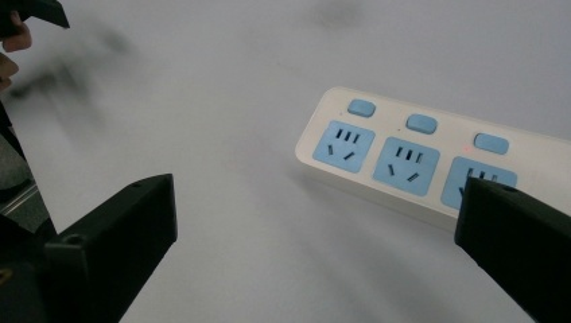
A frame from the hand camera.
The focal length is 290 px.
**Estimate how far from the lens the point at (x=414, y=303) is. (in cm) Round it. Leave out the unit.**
17

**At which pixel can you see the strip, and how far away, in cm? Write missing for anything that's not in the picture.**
(x=431, y=158), 18 cm

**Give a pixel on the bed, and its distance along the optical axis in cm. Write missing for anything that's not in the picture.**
missing

